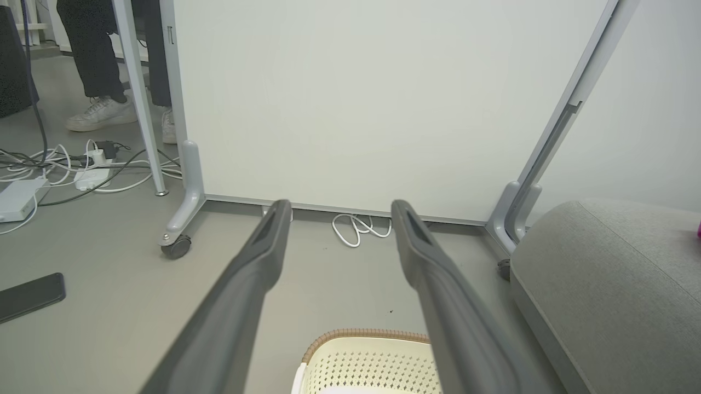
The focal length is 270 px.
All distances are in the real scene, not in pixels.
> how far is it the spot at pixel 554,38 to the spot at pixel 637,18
19.7 cm.
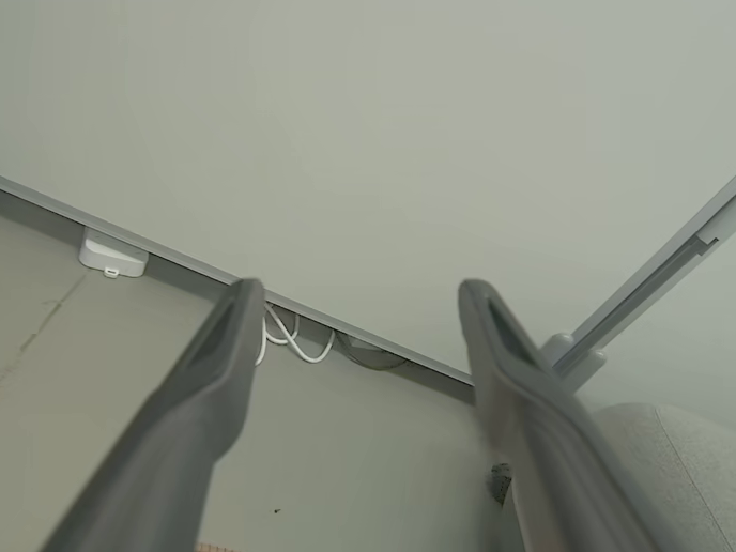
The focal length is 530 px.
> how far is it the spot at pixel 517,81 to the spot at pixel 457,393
59.8 cm.
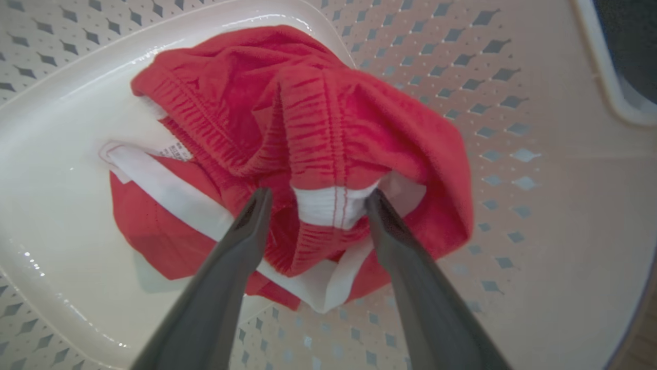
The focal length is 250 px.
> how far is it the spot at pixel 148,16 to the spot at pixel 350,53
11.7 cm.
